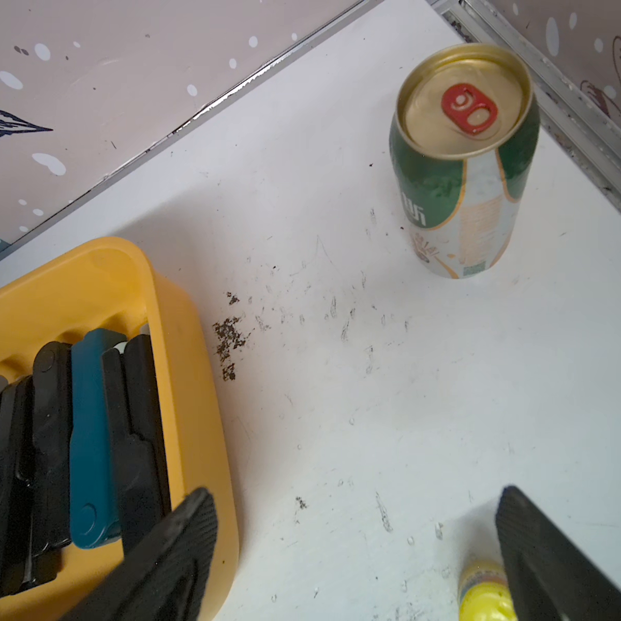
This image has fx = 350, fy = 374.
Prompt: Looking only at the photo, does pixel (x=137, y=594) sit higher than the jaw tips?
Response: No.

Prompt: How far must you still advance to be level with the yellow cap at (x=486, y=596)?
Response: 2.7 cm forward.

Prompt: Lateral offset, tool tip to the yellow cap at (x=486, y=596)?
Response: About 6.0 cm to the right, I think.

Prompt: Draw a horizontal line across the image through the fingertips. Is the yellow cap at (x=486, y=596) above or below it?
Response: The yellow cap at (x=486, y=596) appears below the fingertips in the image.

